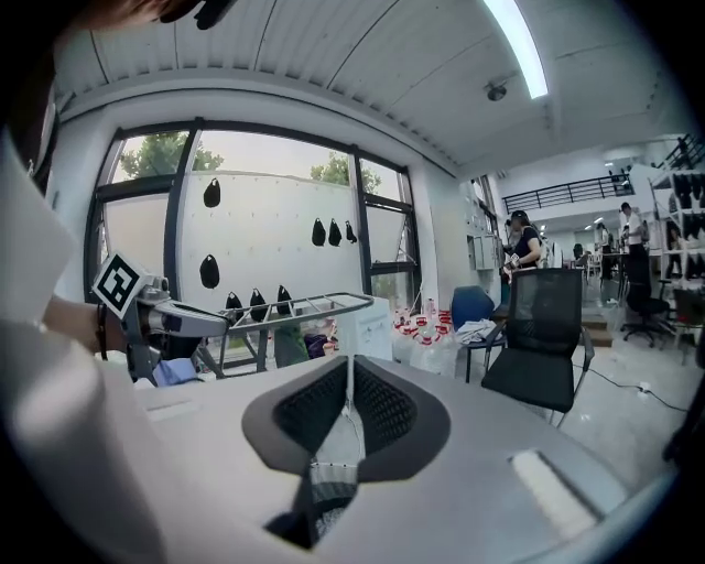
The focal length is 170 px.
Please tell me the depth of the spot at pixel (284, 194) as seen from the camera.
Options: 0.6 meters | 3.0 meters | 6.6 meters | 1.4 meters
1.4 meters
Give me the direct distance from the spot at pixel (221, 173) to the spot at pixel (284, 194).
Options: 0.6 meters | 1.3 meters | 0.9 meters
0.6 meters
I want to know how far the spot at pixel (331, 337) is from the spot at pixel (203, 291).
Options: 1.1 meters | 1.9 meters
1.1 meters
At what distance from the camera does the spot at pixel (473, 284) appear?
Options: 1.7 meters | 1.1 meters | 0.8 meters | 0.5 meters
1.7 meters
